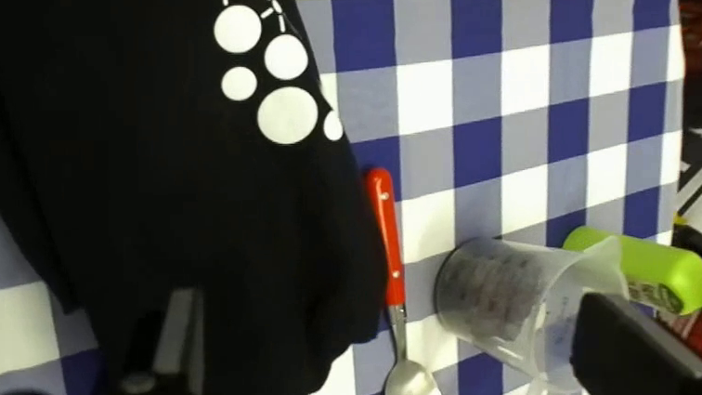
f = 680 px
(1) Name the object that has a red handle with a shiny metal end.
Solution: A spoon
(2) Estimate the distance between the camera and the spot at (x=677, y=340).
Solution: 0.144 m
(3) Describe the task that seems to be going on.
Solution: The robot seems to be handling a black cloth on a table with a checked cover.
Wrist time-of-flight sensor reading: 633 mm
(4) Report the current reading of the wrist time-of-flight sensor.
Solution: The wrist time-of-flight sensor reads 633 mm.
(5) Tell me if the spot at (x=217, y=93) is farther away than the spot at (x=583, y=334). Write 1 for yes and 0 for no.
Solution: 1
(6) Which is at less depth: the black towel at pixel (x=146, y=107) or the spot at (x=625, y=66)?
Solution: the black towel at pixel (x=146, y=107)
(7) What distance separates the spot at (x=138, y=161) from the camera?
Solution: 0.273 m
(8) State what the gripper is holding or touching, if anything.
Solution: Nothing clearly visible in its grip; it may be touching the black cloth
